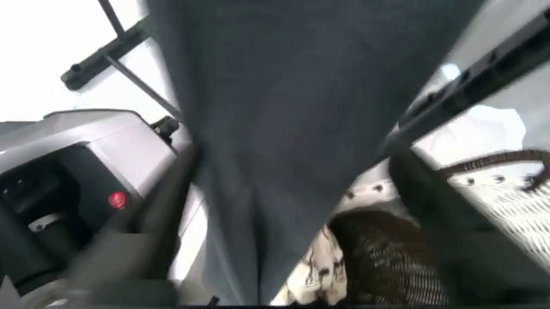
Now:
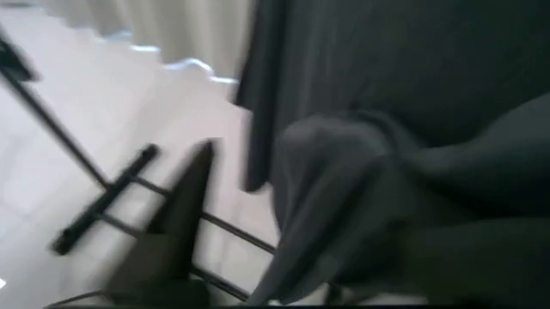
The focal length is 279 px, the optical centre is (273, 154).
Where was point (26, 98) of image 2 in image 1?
out of view
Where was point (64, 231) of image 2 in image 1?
[73, 66]
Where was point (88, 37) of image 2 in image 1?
out of view
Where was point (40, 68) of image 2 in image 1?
out of view
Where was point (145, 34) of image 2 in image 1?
out of view
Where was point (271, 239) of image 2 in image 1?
hidden
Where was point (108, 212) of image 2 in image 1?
[120, 59]
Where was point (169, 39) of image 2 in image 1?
out of view
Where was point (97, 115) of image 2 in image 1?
out of view
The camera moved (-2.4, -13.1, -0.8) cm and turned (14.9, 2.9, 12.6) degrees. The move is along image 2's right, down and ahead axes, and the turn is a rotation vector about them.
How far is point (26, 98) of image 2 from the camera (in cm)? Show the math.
In image 1: out of view, so can't triangulate
Estimated depth ~ 51.7 cm
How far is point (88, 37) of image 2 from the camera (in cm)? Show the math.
In image 1: out of view, so can't triangulate
Estimated depth ~ 124.9 cm
